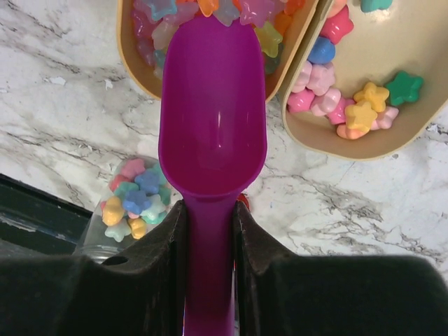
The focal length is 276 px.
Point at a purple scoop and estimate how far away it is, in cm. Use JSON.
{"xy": [213, 132], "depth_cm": 15.9}
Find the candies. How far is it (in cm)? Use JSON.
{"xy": [151, 29], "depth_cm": 17.3}
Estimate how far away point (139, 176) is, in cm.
25.9
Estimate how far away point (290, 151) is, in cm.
26.1
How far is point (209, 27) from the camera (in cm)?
16.8
